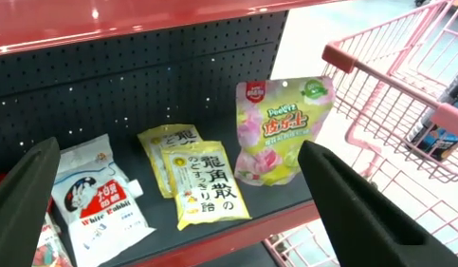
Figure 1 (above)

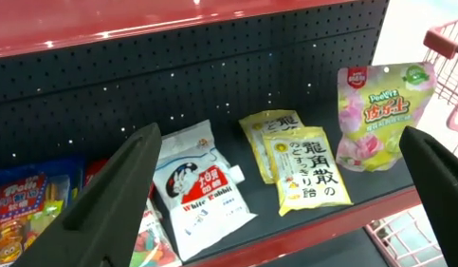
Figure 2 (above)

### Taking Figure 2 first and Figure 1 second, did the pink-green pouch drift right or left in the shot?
Left

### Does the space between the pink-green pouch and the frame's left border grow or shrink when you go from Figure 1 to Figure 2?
Grow

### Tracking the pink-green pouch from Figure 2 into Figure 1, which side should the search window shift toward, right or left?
Left

